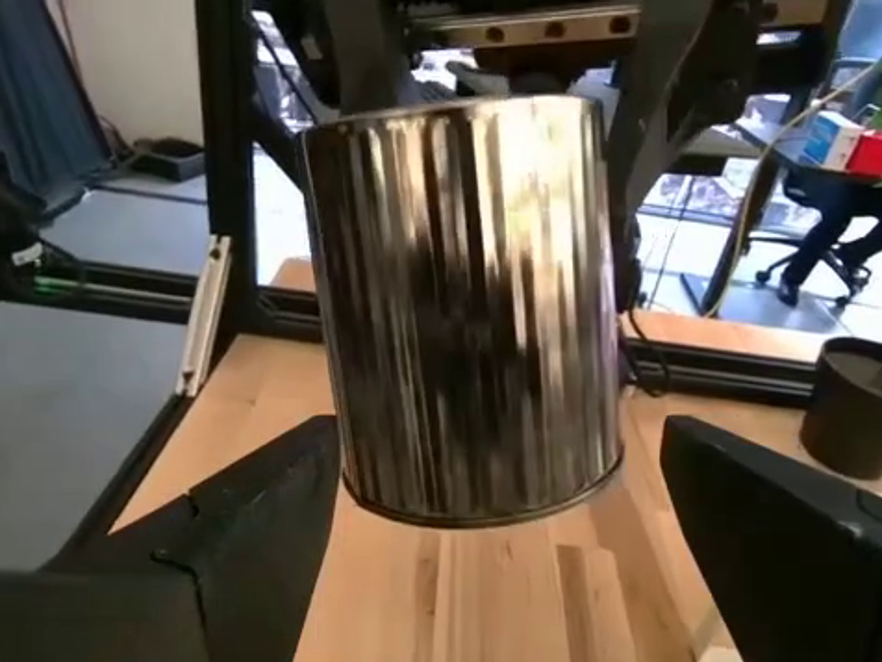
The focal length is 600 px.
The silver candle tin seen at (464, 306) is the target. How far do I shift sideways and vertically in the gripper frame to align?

left: 9 mm, up: 22 mm

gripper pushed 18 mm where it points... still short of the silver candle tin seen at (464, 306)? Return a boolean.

false

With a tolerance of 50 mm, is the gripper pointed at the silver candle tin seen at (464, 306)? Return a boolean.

true

